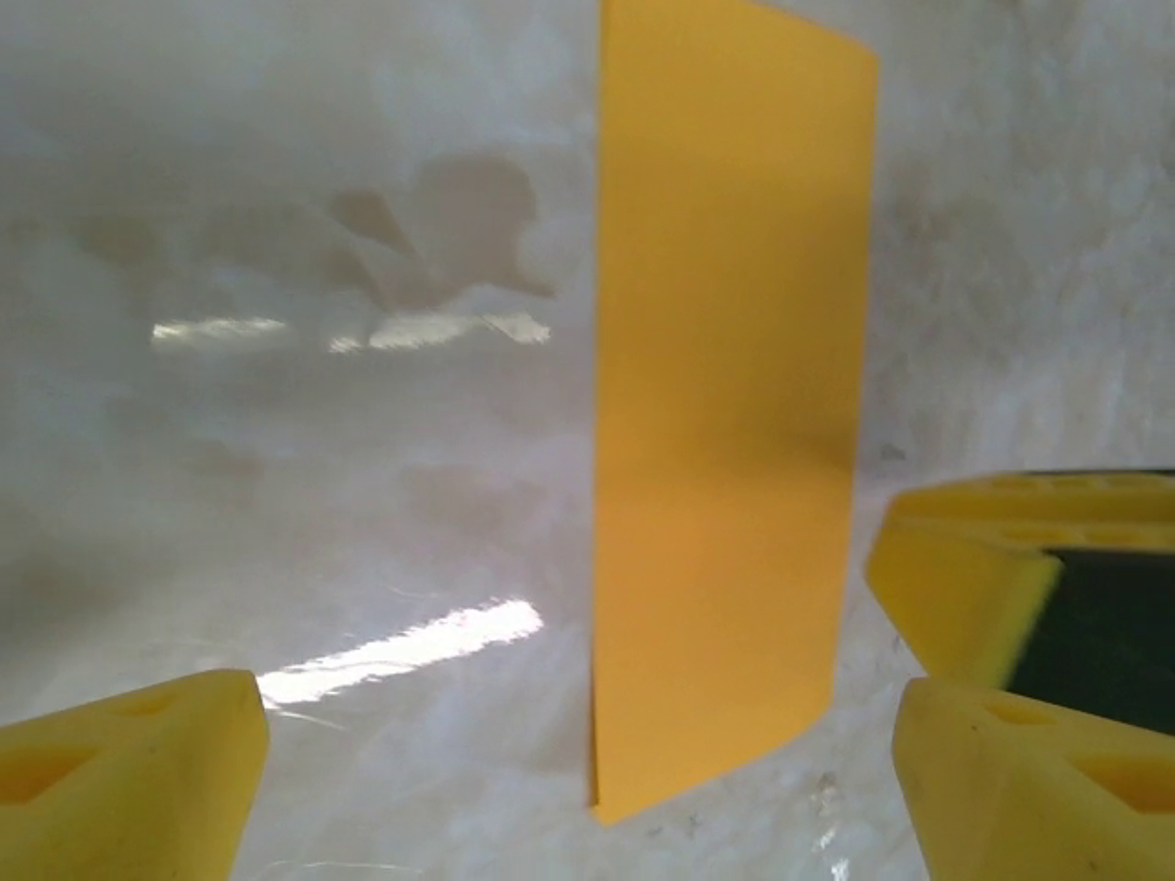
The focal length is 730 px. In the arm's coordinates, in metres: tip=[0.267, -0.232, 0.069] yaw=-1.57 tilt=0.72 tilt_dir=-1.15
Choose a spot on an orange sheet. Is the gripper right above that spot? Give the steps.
Orange sheet: at (737, 118)
Where the gripper would land: (396, 584)
Offset right in the picture ≈ 0.086 m
Offset up in the picture ≈ 0.097 m
Picture right, in the arm's axes = (cos(yaw), sin(yaw)) = (cos(-1.57), sin(-1.57)) = (0.001, -1.000)
Picture up, in the arm's axes = (-sin(yaw), cos(yaw)) = (1.000, 0.001)
Move = offset right × picture right + offset up × picture up = 0.086 × (0.001, -1.000) + 0.097 × (1.000, 0.001) = (0.097, -0.086) m
Target = tip + move = (0.267, -0.232) + (0.097, -0.086) = (0.364, -0.318) m
Distance to move = √(0.097² + (-0.086)²) = 0.130 m
Lined up (within 0.02 m)? 0.130 ≥ 0.02, so no
